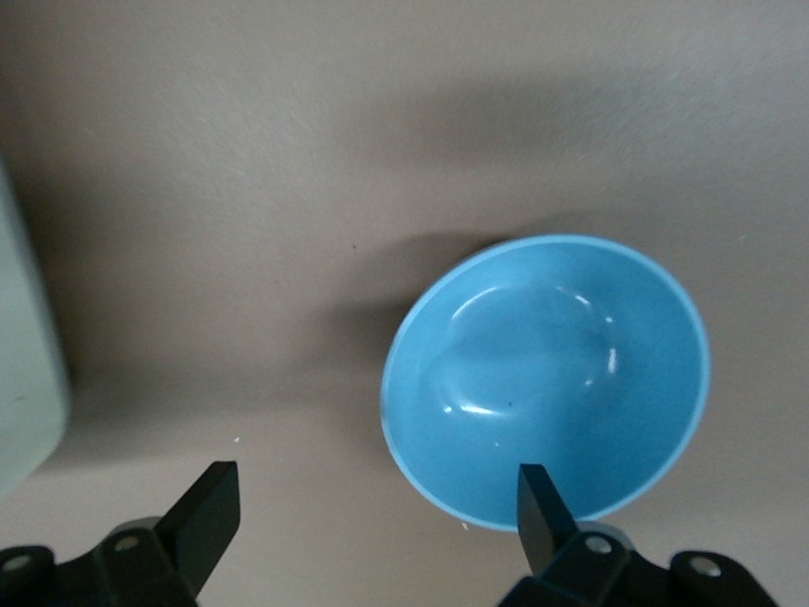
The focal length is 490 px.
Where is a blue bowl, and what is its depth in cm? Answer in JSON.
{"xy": [554, 353], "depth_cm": 24.4}
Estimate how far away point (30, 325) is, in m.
0.208
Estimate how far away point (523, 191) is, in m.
0.229
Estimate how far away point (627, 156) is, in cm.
22.5
